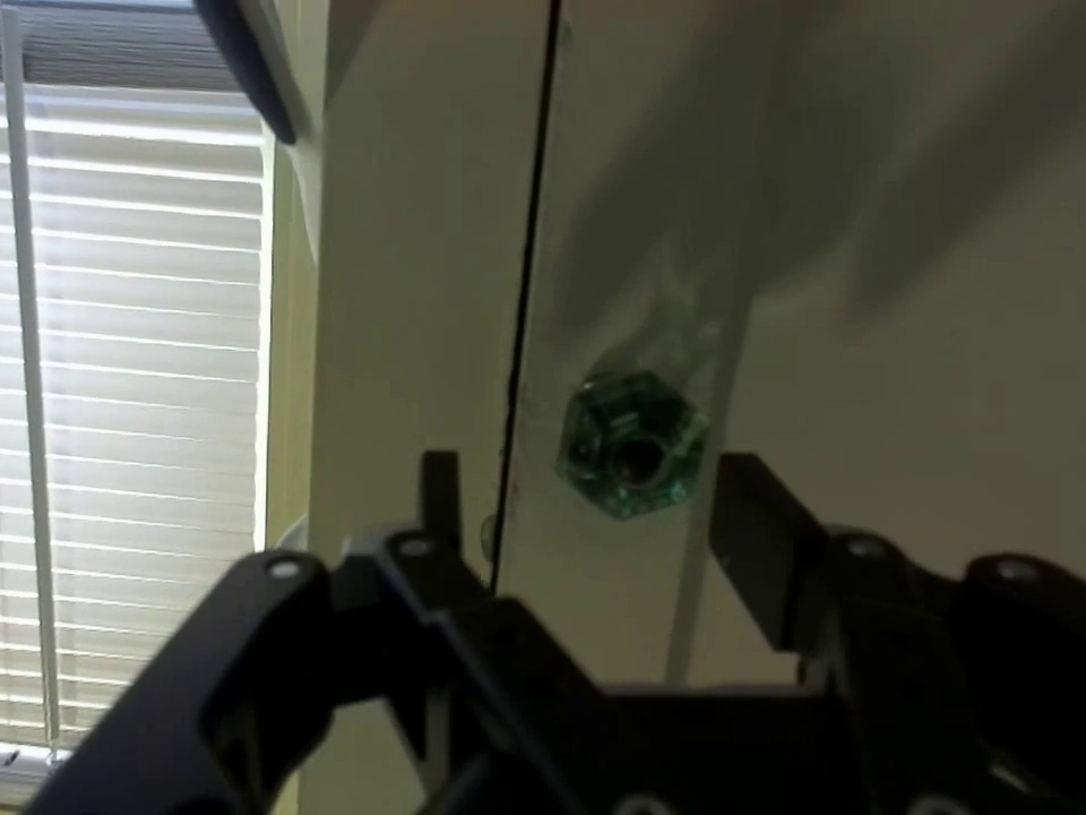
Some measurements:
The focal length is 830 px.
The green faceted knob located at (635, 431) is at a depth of 17.5 centimeters.
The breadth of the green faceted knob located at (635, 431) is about 3.0 centimeters.
